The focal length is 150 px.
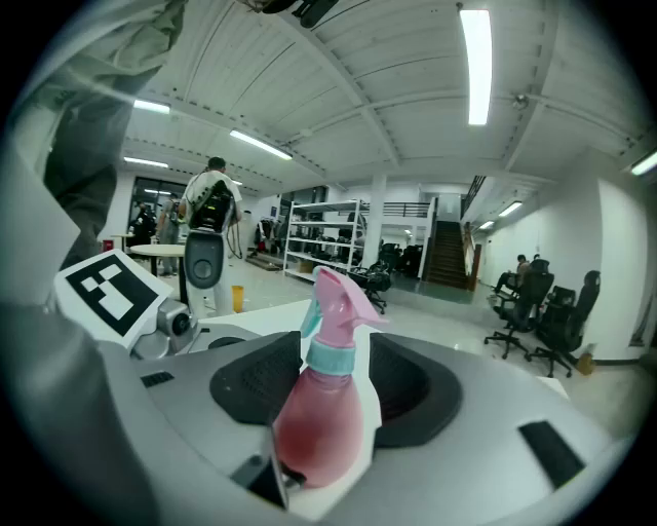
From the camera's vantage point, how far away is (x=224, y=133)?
214.5 centimetres

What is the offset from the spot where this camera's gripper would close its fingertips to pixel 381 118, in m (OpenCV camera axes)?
(0.720, -2.102, 1.653)

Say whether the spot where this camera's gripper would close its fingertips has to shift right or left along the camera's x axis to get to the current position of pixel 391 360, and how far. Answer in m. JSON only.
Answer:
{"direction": "right", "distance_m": 0.036}

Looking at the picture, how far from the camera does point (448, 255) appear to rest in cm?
429.9

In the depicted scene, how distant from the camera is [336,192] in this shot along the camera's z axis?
4628 mm

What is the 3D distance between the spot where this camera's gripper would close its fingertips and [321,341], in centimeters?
1.7

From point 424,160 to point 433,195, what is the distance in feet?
7.439

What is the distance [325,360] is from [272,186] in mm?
5666

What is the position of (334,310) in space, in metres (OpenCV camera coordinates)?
(0.001, 0.033, 0.095)

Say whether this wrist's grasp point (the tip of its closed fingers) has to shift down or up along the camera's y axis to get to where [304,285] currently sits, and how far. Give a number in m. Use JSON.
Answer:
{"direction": "down", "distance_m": 0.627}

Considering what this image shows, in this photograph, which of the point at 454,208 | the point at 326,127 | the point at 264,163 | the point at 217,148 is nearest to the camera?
the point at 326,127

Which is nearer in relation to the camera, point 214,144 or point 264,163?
point 214,144

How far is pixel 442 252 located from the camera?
4380 millimetres

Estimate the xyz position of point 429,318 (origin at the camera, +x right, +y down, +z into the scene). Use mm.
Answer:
(1802, 1121, 2509)

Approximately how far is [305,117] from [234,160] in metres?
2.599

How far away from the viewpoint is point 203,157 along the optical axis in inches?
117.09

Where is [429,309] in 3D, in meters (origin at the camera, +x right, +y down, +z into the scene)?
(1.957, 1.030, 2.758)

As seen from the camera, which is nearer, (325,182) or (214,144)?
(214,144)

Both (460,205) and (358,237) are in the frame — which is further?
(460,205)

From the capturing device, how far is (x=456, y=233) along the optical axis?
4.351m

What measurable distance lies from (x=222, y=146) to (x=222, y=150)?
0.662 feet

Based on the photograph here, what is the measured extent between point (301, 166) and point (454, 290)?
510.3 cm

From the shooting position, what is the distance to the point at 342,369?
84 mm

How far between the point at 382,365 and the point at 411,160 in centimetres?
366.9

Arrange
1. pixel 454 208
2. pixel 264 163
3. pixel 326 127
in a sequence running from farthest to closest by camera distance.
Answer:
pixel 454 208 → pixel 264 163 → pixel 326 127

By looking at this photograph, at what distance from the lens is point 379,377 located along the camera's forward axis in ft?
0.245

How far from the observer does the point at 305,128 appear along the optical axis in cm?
219.1
